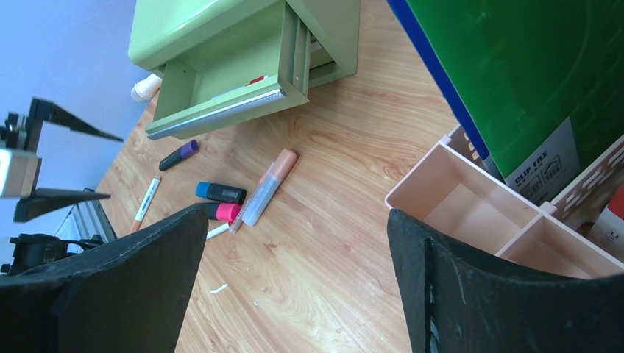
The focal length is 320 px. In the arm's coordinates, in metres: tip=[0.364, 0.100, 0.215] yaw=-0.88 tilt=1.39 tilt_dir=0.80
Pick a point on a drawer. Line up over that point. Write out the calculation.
Drawer: pixel (237, 80)
Spot straight below the gripper: (412, 275)
Gap right in the picture ≈ -0.187 m
Gap up in the picture ≈ 0.275 m
Picture right, in the arm's axes = (cos(yaw), sin(yaw)) = (cos(-0.88), sin(-0.88)) = (0.637, -0.771)
Picture up, in the arm's axes = (-sin(yaw), cos(yaw)) = (0.771, 0.637)
Move = gap right × picture right + gap up × picture up = -0.187 × (0.637, -0.771) + 0.275 × (0.771, 0.637) = (0.093, 0.319) m
Goal = tip + move = (0.364, 0.100) + (0.093, 0.319) = (0.457, 0.419) m
Distance to move = √(0.093² + 0.319²) = 0.332 m
Lined up before the move (within 0.02 m)? 0.332 ≥ 0.02, so no
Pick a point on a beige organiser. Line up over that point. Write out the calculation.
Beige organiser: pixel (447, 193)
Spot straight below the gripper: (412, 275)
Gap right in the picture ≈ 0.047 m
Gap up in the picture ≈ 0.070 m
Picture right, in the arm's axes = (cos(yaw), sin(yaw)) = (cos(-0.88), sin(-0.88)) = (0.637, -0.771)
Picture up, in the arm's axes = (-sin(yaw), cos(yaw)) = (0.771, 0.637)
Move = gap right × picture right + gap up × picture up = 0.047 × (0.637, -0.771) + 0.070 × (0.771, 0.637) = (0.084, 0.008) m
Goal = tip + move = (0.364, 0.100) + (0.084, 0.008) = (0.448, 0.108) m
Distance to move = √(0.084² + 0.008²) = 0.084 m
Lined up before the move (within 0.02 m)? 0.084 ≥ 0.02, so no
